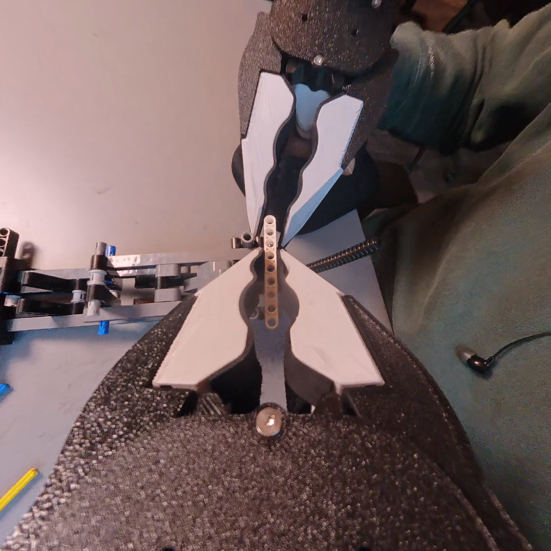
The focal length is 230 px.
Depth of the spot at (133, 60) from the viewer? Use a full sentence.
In camera coordinates, the spot at (133, 60) has a depth of 0.258 m.
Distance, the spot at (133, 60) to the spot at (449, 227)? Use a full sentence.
distance from the spot at (133, 60) to the spot at (449, 227) is roughly 0.383 m
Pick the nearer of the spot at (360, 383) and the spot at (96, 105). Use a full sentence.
Between the spot at (96, 105) and the spot at (360, 383), the nearer to the camera turns out to be the spot at (360, 383).
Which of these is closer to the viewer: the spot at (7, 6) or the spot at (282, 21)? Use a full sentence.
When the spot at (7, 6) and the spot at (282, 21) are compared by distance to the camera, the closer is the spot at (282, 21).
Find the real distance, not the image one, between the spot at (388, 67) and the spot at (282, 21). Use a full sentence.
The distance of the spot at (388, 67) from the spot at (282, 21) is about 0.069 m.
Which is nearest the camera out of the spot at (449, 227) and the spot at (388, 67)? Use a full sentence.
Of the spot at (449, 227) and the spot at (388, 67), the lower depth value goes to the spot at (388, 67).
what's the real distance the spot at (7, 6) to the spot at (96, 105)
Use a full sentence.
As the crow flies, the spot at (7, 6) to the spot at (96, 105) is 0.135 m.
